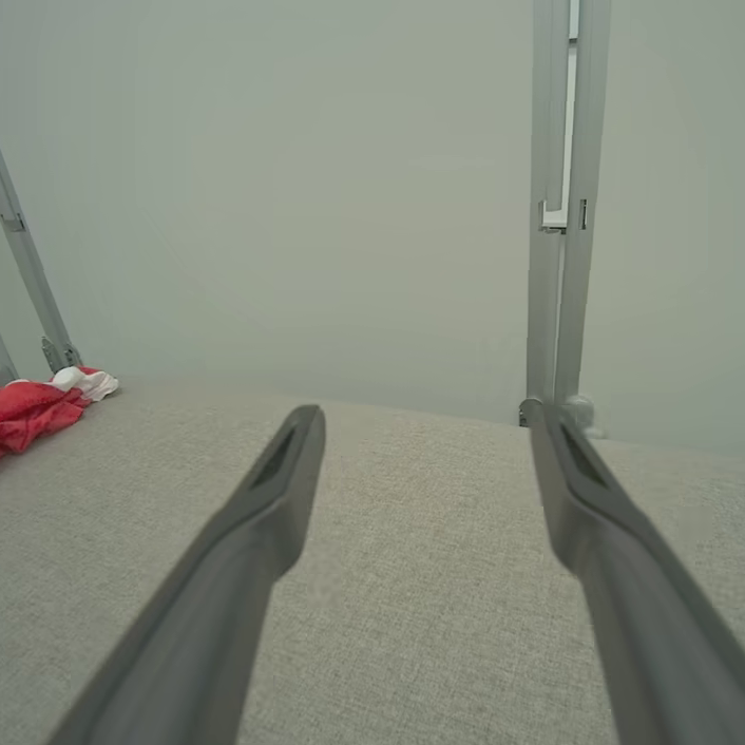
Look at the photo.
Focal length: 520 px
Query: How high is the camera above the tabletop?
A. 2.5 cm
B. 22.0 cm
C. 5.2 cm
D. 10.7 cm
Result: B.
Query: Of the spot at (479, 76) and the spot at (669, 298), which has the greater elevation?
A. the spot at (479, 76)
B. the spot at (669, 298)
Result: A.
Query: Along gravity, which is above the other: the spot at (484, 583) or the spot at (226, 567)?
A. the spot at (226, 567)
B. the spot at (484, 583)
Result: A.
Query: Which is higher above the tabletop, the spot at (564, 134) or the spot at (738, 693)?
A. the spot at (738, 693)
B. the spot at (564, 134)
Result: B.
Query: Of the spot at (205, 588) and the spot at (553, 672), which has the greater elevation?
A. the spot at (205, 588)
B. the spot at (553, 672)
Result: A.
